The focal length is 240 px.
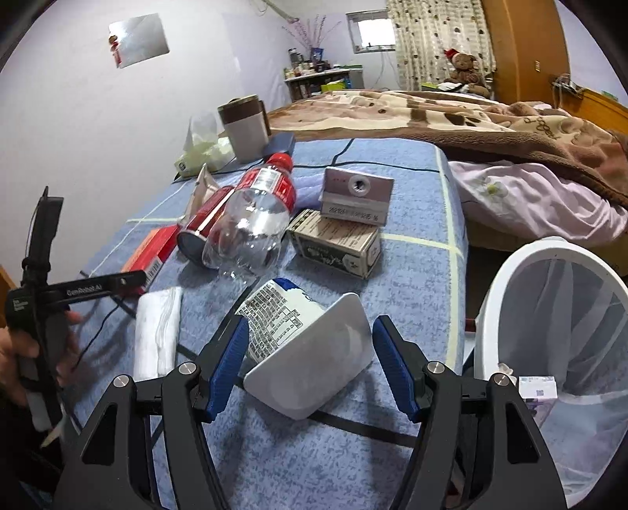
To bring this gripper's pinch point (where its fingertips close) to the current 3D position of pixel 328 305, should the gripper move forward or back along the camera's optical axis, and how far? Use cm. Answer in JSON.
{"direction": "forward", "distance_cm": 4.1}

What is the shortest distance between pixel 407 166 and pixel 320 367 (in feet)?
0.981

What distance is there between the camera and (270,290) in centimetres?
13.8

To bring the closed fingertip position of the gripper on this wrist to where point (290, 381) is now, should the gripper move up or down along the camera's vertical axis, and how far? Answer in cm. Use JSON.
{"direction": "down", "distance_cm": 2.0}

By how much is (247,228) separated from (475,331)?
0.183 metres

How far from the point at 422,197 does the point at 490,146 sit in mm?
358

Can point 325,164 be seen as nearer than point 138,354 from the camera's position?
No

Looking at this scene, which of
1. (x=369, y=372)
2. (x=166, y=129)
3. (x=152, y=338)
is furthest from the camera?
(x=166, y=129)

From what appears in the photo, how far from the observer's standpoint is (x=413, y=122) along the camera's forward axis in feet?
2.141

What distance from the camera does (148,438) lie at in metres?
0.051

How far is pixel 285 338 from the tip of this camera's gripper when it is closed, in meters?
0.021

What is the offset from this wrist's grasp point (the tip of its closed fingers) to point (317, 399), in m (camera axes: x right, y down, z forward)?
(0.004, 0.037, -0.016)

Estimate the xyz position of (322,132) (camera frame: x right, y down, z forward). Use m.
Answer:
(0.046, -0.396, 0.669)

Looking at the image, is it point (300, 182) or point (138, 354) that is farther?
point (300, 182)

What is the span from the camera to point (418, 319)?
5.68 inches

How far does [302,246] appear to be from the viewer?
0.660ft

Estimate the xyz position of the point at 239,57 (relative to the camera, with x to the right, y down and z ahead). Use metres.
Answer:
(-0.571, -1.697, 1.425)

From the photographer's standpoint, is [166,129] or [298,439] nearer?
[298,439]

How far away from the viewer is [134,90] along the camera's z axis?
84.7 centimetres

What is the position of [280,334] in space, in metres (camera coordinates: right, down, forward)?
(-0.014, 0.036, 0.115)

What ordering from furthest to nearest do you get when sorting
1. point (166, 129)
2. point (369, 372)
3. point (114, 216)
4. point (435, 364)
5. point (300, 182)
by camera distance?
point (166, 129)
point (114, 216)
point (300, 182)
point (369, 372)
point (435, 364)

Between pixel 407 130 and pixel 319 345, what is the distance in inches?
25.88

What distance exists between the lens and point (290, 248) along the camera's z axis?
0.738ft

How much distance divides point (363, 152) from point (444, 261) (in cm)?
26.3

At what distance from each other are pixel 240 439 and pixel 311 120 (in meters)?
0.972

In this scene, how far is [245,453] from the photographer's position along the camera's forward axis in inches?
4.04

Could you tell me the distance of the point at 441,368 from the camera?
7.0cm
